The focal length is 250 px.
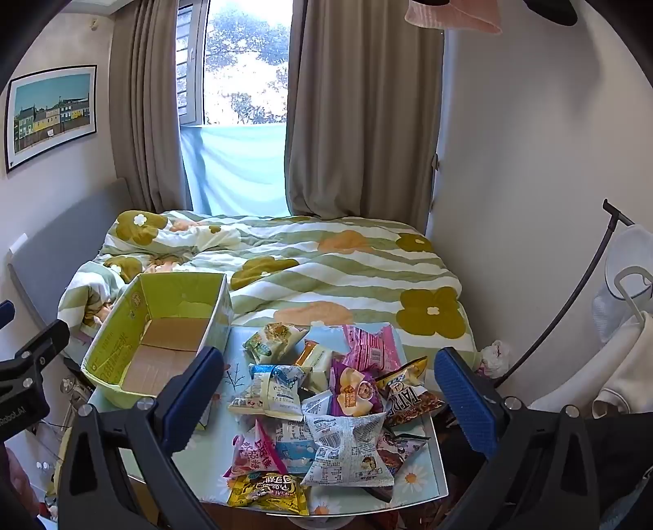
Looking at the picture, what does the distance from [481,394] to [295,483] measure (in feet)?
1.080

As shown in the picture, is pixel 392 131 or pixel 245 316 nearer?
pixel 245 316

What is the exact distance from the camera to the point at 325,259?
3.470 ft

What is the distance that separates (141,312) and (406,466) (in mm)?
663

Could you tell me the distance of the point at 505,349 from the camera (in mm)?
785

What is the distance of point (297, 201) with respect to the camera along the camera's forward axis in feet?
4.977

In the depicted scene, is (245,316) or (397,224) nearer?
(245,316)

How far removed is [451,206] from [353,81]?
2.944 feet

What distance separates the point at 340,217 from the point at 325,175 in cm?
28.2

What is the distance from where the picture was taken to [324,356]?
0.446m

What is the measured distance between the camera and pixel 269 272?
1.026m

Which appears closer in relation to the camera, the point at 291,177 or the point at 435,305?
the point at 435,305

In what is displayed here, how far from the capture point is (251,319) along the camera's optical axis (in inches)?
31.62

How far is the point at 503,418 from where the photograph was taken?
0.060 metres

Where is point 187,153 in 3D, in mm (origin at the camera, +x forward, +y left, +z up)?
(1364, 959, 849)

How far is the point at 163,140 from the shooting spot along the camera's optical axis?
1.122 m

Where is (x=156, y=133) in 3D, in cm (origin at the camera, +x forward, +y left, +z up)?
(106.9, 104.2, 88.5)
